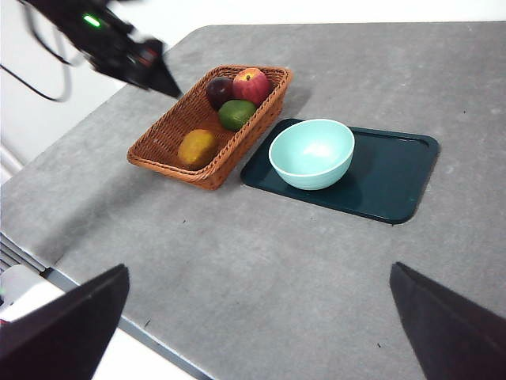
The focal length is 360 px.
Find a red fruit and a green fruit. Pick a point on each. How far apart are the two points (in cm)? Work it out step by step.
Red fruit: pixel (251, 85), depth ≈ 62.7 cm
Green fruit: pixel (234, 114), depth ≈ 61.2 cm
Difference in the image plane ≈ 6.2 cm
Depth difference = 62.7 − 61.2 = 1.5 cm
Total distance = √(difference in the image plane² + depth difference²) = √(6.2² + 1.5²) = 6.4 cm
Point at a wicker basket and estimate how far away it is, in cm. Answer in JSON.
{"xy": [153, 152], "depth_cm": 63.8}
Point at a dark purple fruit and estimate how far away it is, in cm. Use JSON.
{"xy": [218, 89], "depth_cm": 66.5}
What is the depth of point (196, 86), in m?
0.692
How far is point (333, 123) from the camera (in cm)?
52.1
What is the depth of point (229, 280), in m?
0.454
